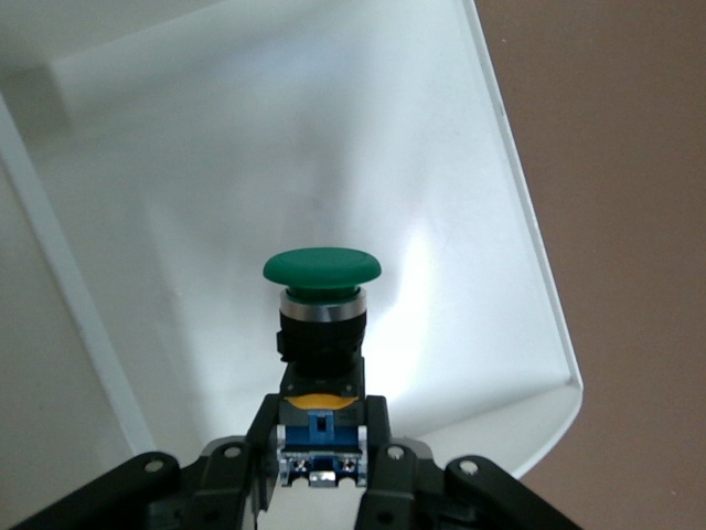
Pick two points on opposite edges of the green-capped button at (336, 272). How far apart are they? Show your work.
Actual span ≈ 3.7 cm
Edge pixels: (270, 279), (381, 268)
Span in pixels = √((381 − 270)² + (279 − 268)²) = 112 px
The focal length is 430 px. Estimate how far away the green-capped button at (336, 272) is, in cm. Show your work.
Distance = focal length × actual span / span in pixels = 430 × 3.7 / 112 = 14.2 cm
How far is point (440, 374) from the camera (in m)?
0.246
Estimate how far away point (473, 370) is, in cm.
24.7
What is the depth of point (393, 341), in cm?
24.2
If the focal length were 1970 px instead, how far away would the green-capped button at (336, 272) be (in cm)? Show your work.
Distance = focal length × actual span / span in pixels = 1970 × 3.7 / 112 = 65.1 cm
